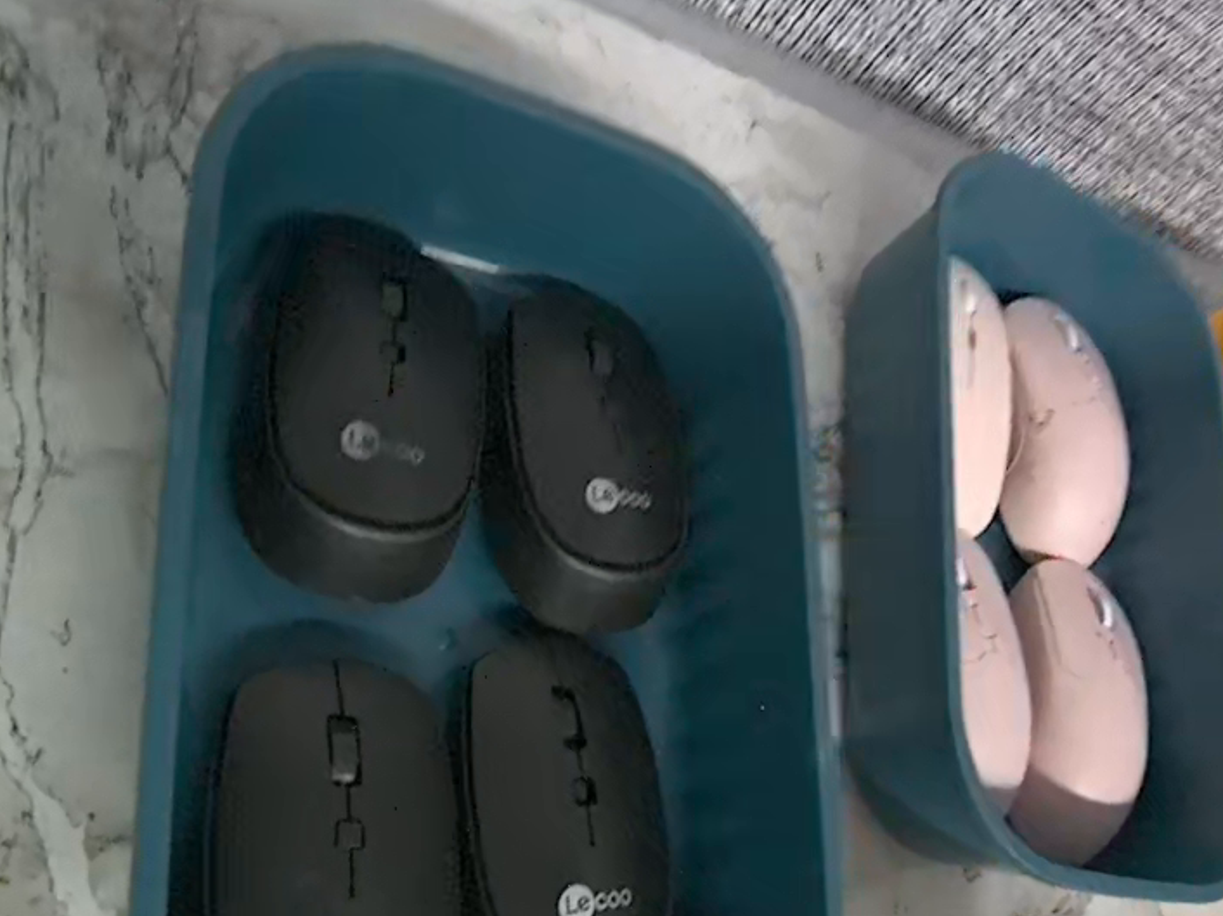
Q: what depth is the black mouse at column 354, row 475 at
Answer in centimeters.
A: around 28.2 centimeters
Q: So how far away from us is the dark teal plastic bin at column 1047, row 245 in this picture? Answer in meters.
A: around 0.454 meters
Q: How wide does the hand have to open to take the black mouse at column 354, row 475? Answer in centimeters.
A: around 5.5 centimeters
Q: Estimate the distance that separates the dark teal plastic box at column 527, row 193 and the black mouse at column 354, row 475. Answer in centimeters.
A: around 9.5 centimeters
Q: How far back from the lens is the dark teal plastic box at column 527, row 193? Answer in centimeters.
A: around 32.7 centimeters
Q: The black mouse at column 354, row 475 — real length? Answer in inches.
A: around 3.7 inches
